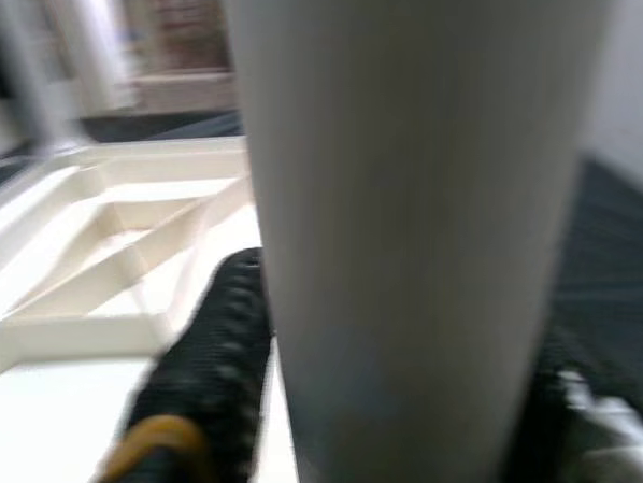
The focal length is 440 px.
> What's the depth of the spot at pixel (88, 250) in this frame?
Along the camera's viewing axis, the spot at pixel (88, 250) is 38.9 cm out.
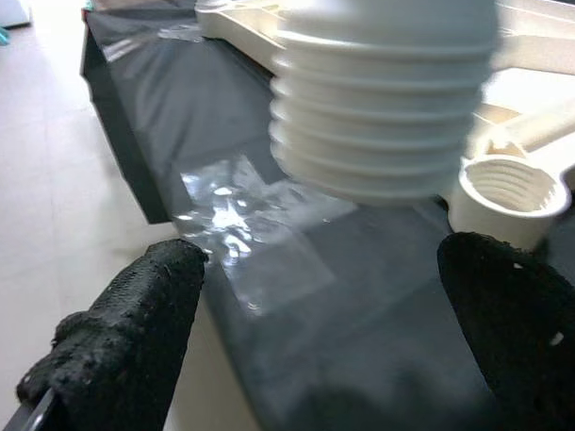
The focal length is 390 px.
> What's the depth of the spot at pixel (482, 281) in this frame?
Along the camera's viewing axis, the spot at pixel (482, 281) is 8.1 cm out.
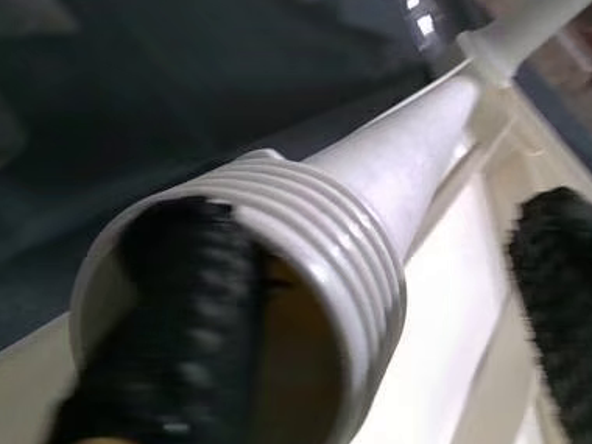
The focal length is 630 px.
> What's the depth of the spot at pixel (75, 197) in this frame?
Along the camera's viewing axis, the spot at pixel (75, 197) is 19.2 cm out.
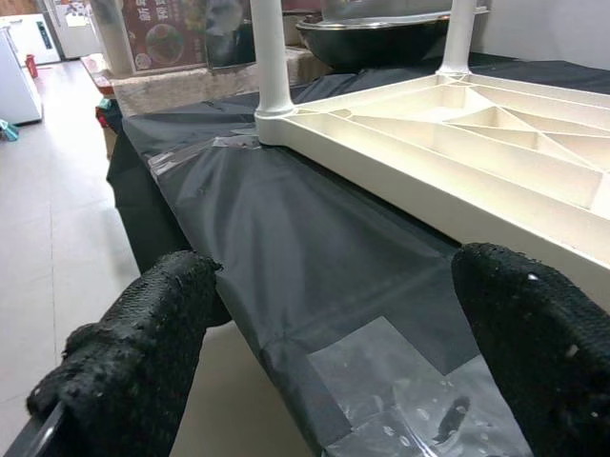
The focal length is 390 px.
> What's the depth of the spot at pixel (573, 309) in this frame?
Along the camera's viewing axis, the spot at pixel (573, 309) is 6.4 cm out.
